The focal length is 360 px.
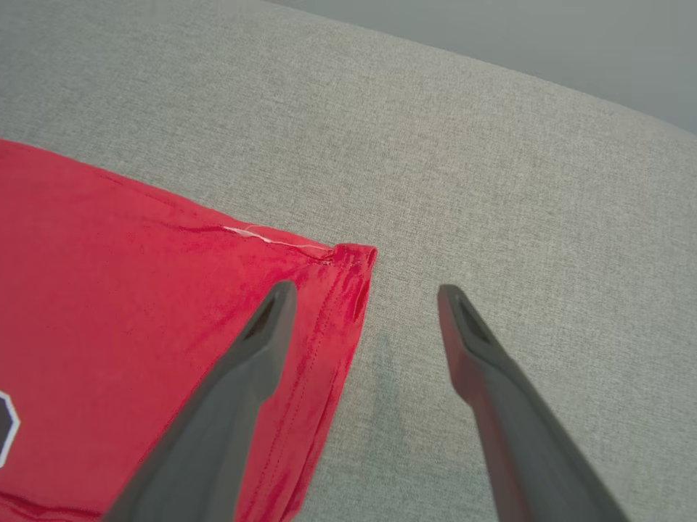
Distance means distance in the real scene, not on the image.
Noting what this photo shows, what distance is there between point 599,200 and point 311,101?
0.688 feet

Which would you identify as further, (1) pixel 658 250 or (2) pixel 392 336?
(1) pixel 658 250

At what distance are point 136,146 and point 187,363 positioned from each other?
0.450 ft

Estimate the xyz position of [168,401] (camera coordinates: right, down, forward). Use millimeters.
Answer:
(-91, 71, 179)

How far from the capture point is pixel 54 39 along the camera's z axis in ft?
0.79

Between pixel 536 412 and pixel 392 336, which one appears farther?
pixel 392 336

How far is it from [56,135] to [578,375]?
0.35 meters

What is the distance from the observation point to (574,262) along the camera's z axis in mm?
224

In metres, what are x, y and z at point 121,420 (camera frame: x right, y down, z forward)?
(-0.113, 0.080, 0.175)

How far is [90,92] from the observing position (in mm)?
228

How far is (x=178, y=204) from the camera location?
0.676ft

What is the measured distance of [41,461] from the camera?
0.554 feet

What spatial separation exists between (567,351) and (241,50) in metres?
0.29

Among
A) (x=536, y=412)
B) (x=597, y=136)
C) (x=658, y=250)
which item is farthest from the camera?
(x=597, y=136)

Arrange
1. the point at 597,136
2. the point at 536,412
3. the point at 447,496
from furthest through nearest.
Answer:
the point at 597,136, the point at 447,496, the point at 536,412

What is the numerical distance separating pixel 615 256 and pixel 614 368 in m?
0.07

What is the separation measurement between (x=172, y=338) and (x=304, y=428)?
83mm

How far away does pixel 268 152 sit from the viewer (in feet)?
0.74

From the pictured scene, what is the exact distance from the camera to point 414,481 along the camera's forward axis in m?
0.18

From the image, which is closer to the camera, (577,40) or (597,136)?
(597,136)

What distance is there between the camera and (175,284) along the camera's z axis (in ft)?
0.64

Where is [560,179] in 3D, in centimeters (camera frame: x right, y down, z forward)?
(14.6, -5.6, 24.3)

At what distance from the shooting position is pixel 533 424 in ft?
0.21
